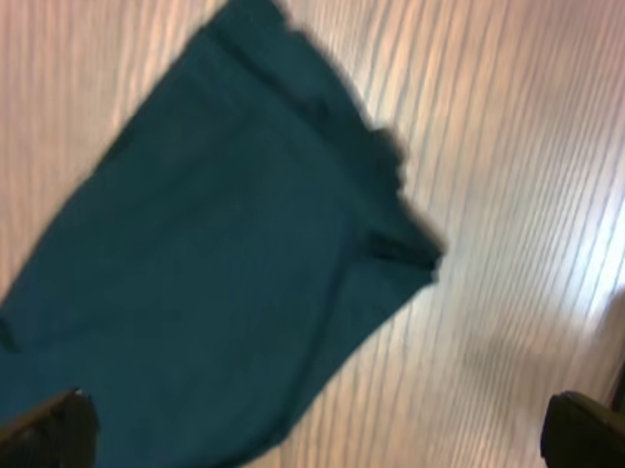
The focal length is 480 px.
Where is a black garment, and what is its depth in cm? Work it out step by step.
Position in the image: (232, 253)
Edges: (44, 231), (286, 433)
Size in pixels = √((286 − 44)² + (433 − 231)²) = 315 px
True size ≈ 22.8 cm
Depth = focal length × true size ÷ size in pixels = 480 × 22.8 ÷ 315 = 34.7 cm
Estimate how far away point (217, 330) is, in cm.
34.4
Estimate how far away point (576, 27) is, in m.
0.267
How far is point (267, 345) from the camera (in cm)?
33.8
